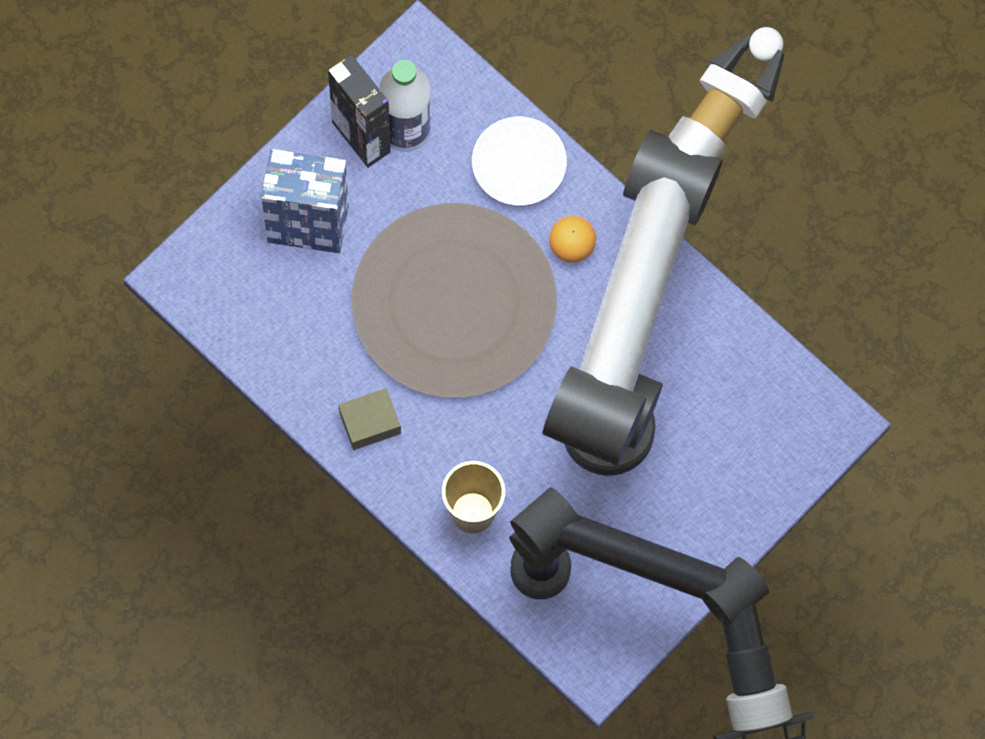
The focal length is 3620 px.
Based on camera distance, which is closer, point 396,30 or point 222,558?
point 396,30

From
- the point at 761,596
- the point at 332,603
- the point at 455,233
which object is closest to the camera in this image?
the point at 761,596

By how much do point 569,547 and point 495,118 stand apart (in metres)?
0.698

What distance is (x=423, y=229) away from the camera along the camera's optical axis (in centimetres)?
475.4

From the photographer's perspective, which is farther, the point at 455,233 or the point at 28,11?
the point at 28,11

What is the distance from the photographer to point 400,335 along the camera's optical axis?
15.469ft

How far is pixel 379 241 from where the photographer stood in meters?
4.745

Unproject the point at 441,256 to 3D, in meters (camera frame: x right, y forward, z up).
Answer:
(-0.066, 4.751, 0.148)

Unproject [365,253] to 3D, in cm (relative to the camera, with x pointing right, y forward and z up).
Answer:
(-16.7, 473.9, 15.2)

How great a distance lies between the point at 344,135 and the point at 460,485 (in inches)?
20.15

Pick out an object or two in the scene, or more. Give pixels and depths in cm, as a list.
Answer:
- ball (766, 43): 457.8 cm
- bottle (407, 106): 465.5 cm

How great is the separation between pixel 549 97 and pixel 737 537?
1.330m

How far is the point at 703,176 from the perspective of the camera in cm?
452.7

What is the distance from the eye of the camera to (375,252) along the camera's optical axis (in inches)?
186.65

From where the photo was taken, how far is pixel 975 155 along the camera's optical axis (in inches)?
226.98

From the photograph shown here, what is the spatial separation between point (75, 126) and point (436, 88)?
1103mm

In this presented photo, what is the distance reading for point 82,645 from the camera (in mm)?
5506

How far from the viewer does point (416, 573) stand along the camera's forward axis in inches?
218.39
